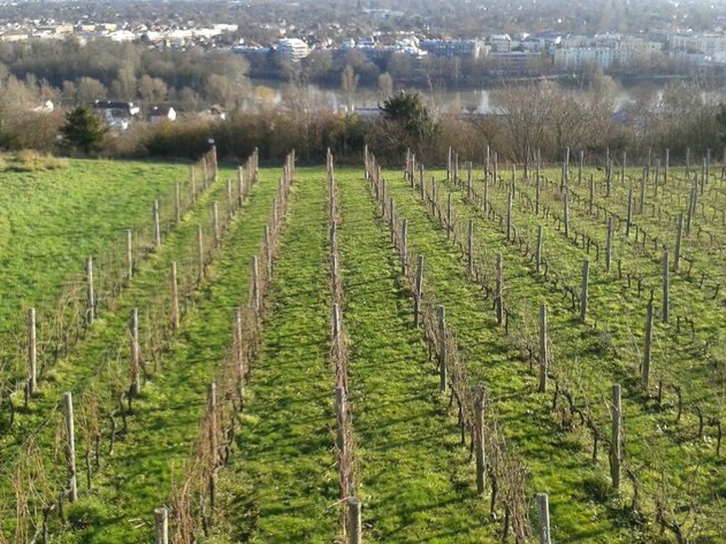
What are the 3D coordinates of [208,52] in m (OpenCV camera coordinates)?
(-13.43, -19.14, 75.44)

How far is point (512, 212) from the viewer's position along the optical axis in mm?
20482

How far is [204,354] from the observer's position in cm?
1134

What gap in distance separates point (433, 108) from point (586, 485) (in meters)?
30.1

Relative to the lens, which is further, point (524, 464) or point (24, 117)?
point (24, 117)

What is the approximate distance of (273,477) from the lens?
820 centimetres

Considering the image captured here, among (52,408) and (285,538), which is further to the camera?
(52,408)

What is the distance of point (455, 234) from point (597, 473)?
9266mm

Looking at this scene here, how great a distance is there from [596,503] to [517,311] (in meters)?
5.37

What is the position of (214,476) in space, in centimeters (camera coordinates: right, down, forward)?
(-130, 180, 765)

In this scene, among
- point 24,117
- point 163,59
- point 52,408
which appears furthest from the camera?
point 163,59

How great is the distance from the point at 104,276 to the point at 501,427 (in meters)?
8.04

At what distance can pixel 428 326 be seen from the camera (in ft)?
37.3

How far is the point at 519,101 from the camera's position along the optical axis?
114ft

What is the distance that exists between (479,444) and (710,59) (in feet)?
229

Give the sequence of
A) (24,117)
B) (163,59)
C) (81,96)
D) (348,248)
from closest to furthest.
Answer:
(348,248) → (24,117) → (81,96) → (163,59)

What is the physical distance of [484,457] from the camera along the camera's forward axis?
8.24 meters

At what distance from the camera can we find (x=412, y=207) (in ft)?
69.9

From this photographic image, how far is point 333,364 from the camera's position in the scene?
10.9m

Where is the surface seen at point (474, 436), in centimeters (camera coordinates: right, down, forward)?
(109, 161, 858)

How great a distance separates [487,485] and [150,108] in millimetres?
44633

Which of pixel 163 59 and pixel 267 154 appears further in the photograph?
pixel 163 59

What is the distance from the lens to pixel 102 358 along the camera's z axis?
11.2m
